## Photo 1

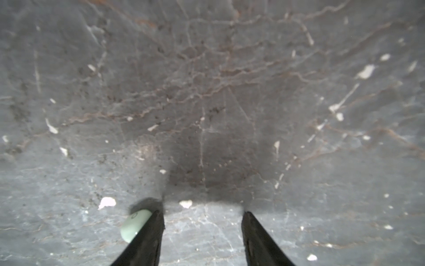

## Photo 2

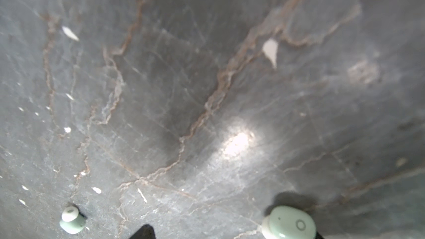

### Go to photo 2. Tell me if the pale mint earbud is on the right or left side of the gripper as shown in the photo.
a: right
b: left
a

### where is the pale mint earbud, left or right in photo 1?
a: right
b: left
b

